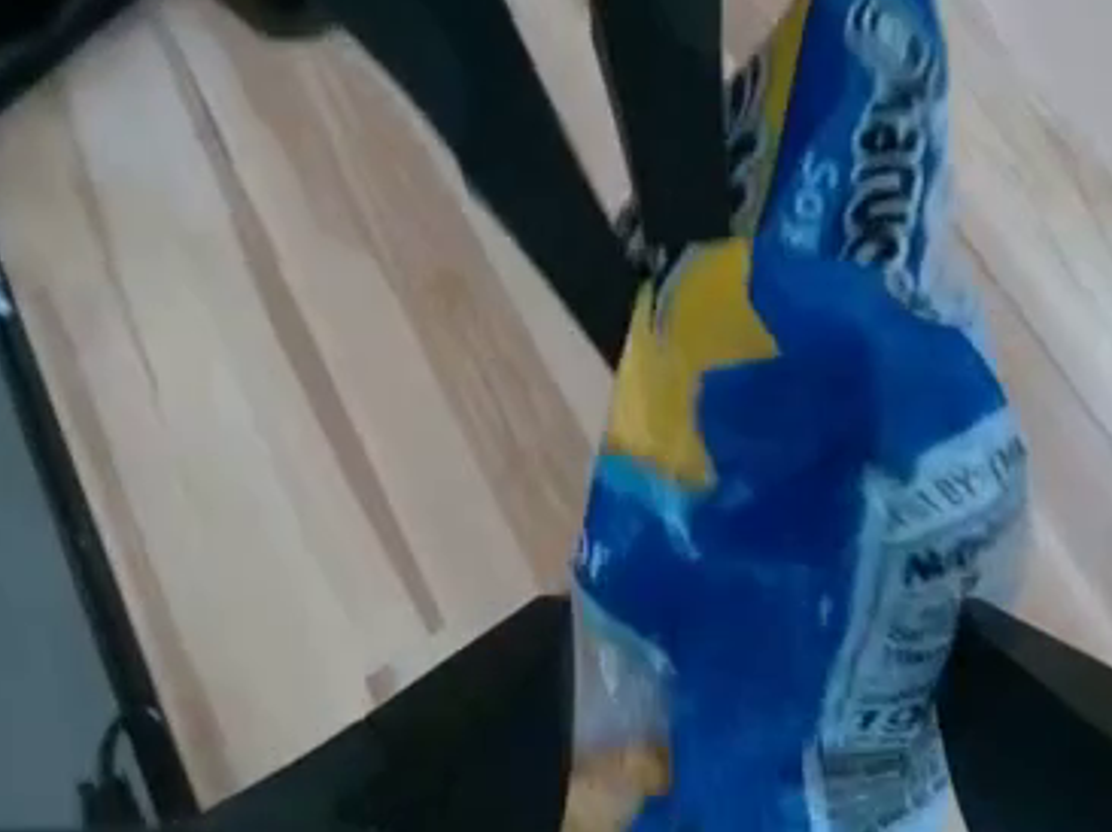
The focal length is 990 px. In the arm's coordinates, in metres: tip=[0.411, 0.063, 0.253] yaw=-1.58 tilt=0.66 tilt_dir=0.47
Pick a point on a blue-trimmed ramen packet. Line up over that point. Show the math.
Blue-trimmed ramen packet: at (809, 493)
Spot straight below the gripper: (763, 637)
Error right in the picture: about 0.009 m
Error up in the picture: about 0.013 m
Picture right, in the arm's axes = (cos(yaw), sin(yaw)) = (cos(-1.58), sin(-1.58)) = (-0.009, -1.000)
Picture up, in the arm's axes = (-sin(yaw), cos(yaw)) = (1.000, -0.009)
Move = error right * picture right + error up * picture up = 0.009 * (-0.009, -1.000) + 0.013 * (1.000, -0.009) = (0.013, -0.009) m
Target = tip + move = (0.411, 0.063) + (0.013, -0.009) = (0.424, 0.054) m
Distance to move = sqrt(0.013^2 + (-0.009)^2) = 0.016 m
Lined up before the move (within 0.02 m)? 0.016 < 0.02, so yes
